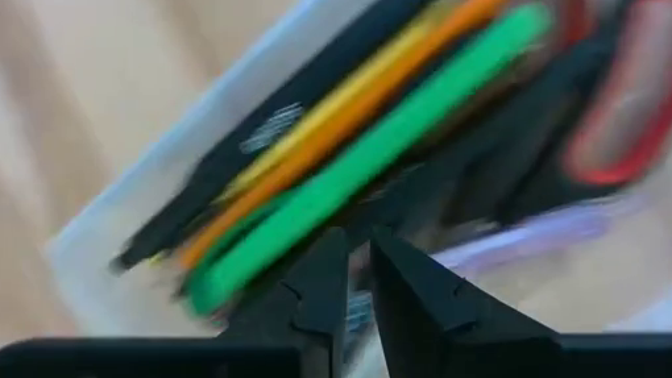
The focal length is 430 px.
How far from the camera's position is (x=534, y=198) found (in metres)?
0.141

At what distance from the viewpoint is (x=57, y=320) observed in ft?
0.586

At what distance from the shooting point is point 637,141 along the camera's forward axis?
143mm

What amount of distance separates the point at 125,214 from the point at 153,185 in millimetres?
17

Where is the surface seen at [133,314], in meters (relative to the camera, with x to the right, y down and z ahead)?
(-0.083, 0.052, 0.175)

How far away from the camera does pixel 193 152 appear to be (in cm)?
16.7

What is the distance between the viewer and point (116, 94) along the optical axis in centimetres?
16.8

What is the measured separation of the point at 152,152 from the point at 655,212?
18.8 cm

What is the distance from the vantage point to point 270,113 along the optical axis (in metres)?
0.138

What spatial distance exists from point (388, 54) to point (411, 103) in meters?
0.018

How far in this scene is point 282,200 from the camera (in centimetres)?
14.1

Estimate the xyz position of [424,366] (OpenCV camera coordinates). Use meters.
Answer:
(0.014, 0.029, 0.070)

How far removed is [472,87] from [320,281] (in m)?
0.085

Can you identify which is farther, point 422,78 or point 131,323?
point 131,323

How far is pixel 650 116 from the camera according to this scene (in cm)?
14.3

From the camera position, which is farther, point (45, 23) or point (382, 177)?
point (45, 23)

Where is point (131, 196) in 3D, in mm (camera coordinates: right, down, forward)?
(-83, 3, 171)

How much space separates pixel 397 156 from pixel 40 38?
0.502 ft

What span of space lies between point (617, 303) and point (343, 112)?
0.394 feet

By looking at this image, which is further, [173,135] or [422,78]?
[173,135]

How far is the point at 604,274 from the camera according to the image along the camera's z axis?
0.508 feet
